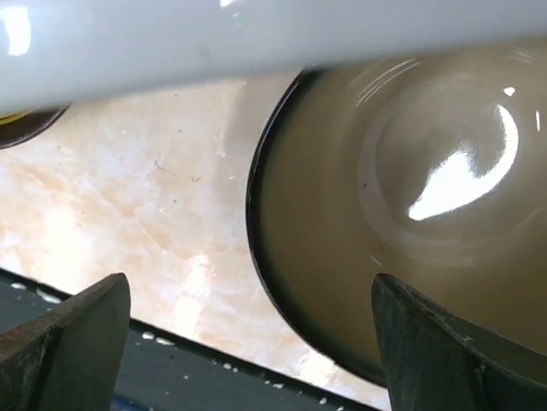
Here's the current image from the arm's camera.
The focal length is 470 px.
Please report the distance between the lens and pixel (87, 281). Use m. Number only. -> 0.245
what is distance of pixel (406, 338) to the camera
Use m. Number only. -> 0.114
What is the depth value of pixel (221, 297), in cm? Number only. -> 23.4
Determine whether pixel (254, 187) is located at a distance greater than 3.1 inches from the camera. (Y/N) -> Y.
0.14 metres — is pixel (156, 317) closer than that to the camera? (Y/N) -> N.
